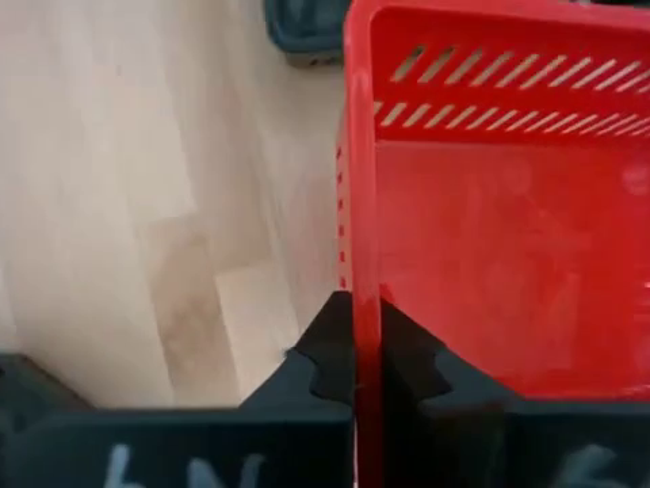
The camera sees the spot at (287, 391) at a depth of 6.1 cm.
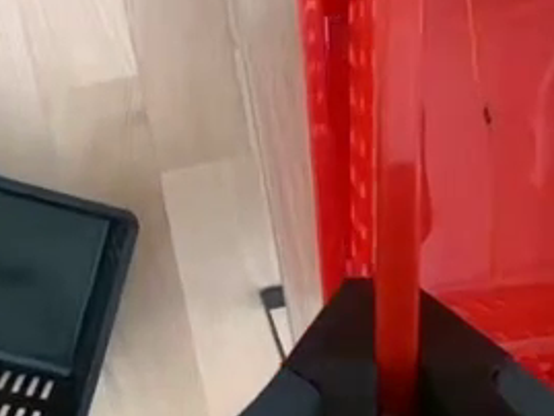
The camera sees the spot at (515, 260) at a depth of 20.9 cm.
